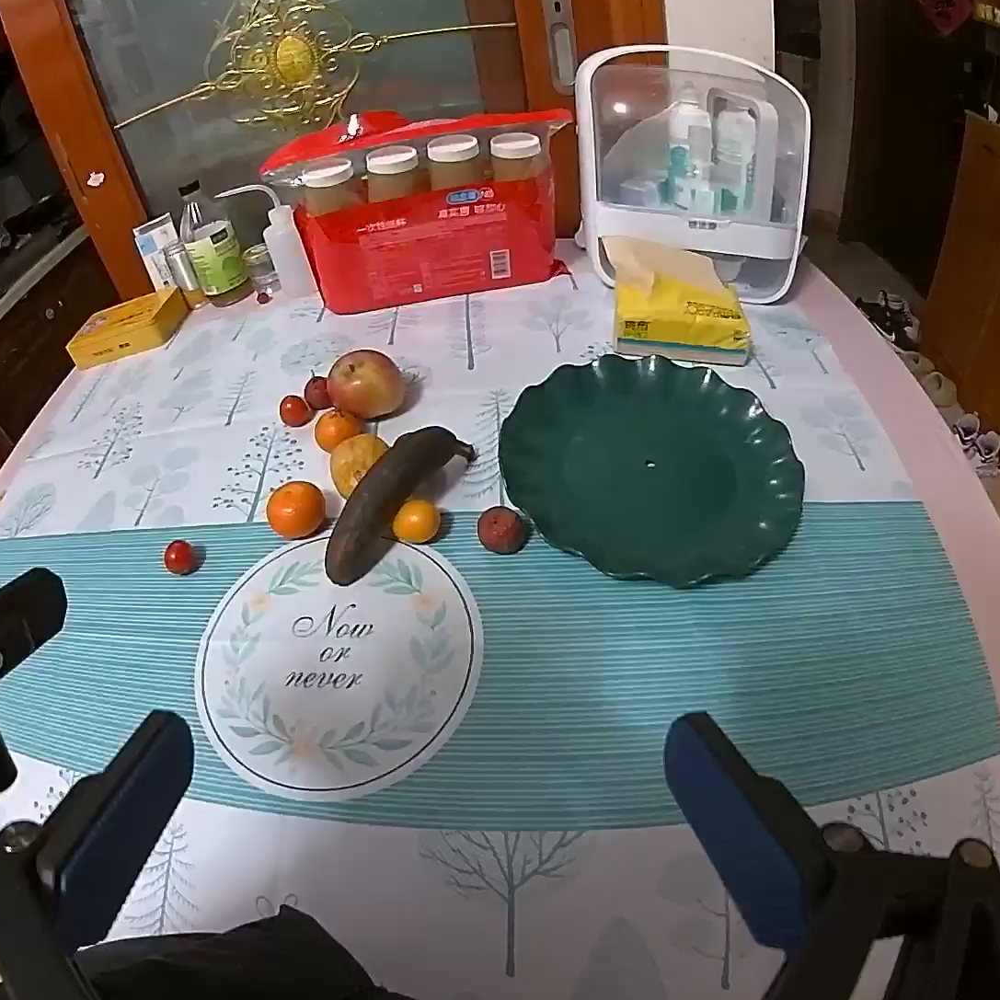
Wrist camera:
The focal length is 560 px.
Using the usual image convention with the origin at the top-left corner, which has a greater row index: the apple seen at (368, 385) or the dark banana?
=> the dark banana
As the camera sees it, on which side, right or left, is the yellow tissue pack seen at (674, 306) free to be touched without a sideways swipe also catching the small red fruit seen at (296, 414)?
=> right
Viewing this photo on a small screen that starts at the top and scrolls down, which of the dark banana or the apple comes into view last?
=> the dark banana
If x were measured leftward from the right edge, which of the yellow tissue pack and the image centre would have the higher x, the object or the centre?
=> the centre
